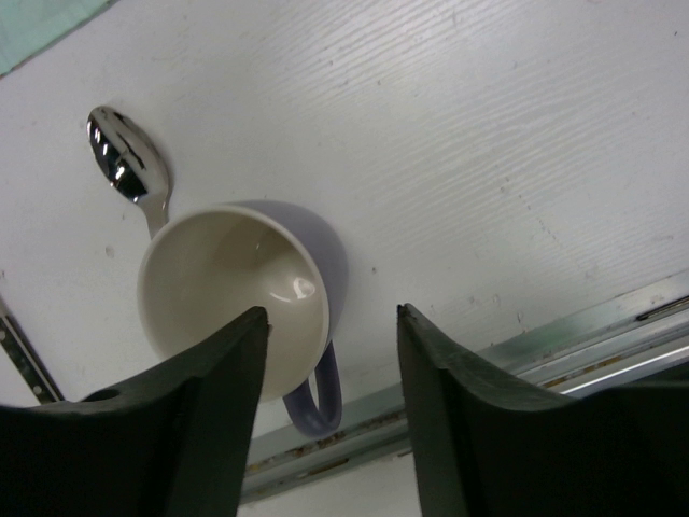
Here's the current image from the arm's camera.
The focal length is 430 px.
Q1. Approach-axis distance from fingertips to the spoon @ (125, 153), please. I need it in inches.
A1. 5.0 in

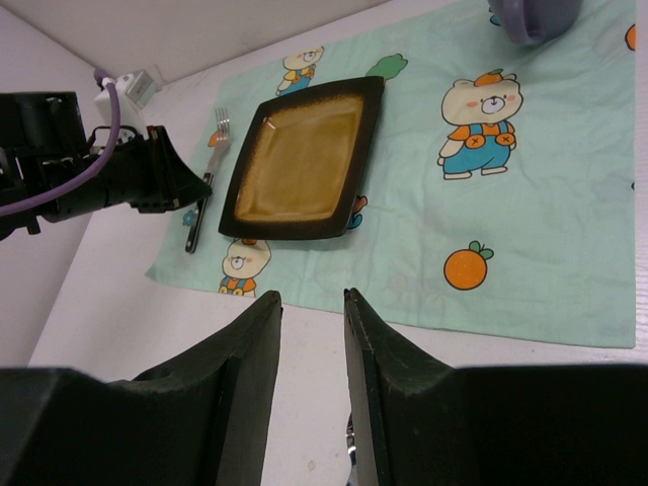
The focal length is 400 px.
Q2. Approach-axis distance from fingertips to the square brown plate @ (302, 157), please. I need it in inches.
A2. 12.1 in

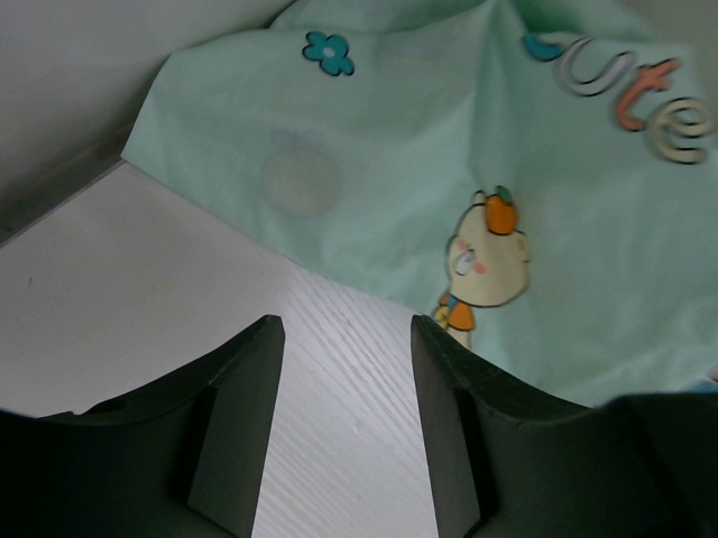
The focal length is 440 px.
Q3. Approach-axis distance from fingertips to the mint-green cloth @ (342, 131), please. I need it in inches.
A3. 4.4 in

